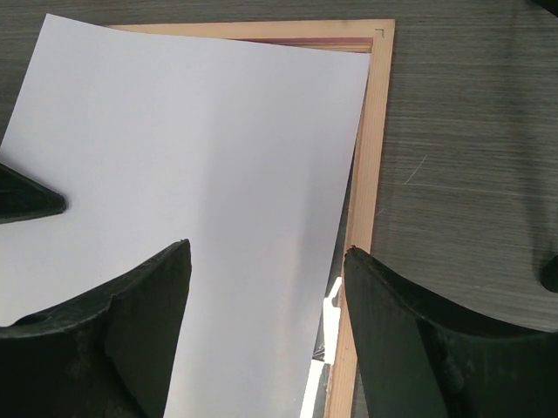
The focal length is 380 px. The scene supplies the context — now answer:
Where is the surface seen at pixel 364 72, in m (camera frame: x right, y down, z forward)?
(0.069, -0.112, 0.310)

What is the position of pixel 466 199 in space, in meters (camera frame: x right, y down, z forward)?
(0.140, -0.007, 0.285)

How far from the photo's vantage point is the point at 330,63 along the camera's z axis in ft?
1.039

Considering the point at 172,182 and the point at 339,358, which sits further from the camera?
the point at 172,182

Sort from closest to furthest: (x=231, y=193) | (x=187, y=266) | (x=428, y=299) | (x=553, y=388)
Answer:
(x=553, y=388)
(x=428, y=299)
(x=187, y=266)
(x=231, y=193)

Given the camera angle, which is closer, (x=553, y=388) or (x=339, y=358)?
(x=553, y=388)

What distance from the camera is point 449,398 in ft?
0.204

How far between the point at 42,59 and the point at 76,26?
52mm

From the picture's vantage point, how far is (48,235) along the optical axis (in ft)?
1.214

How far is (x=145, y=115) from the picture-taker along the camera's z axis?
1.166ft

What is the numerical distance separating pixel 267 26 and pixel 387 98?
0.403ft

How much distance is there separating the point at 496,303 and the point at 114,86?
383 mm

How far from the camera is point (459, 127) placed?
29.0 cm

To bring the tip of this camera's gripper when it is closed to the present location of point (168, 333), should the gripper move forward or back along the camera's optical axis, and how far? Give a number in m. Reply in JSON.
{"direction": "back", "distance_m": 0.030}

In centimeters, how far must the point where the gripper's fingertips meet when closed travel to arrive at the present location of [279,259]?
16.6

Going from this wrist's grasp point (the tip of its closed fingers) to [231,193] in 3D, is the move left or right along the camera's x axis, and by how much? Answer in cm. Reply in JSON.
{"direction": "left", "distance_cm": 3.5}

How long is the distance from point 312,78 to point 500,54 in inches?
5.67

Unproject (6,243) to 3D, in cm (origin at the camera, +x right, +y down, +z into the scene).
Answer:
(-28.2, 3.6, 38.1)

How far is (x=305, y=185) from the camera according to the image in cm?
31.3

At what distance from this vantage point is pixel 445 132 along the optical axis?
29.2cm

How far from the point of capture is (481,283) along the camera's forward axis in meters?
0.278

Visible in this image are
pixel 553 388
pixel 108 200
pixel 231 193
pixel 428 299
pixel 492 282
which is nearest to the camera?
pixel 553 388

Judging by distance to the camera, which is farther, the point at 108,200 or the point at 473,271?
the point at 108,200

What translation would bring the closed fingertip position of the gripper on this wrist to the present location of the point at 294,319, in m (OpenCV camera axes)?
(0.018, 0.072, 0.157)

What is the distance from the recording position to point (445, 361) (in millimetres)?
62

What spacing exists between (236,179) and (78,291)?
191 millimetres

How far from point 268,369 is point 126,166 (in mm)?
225
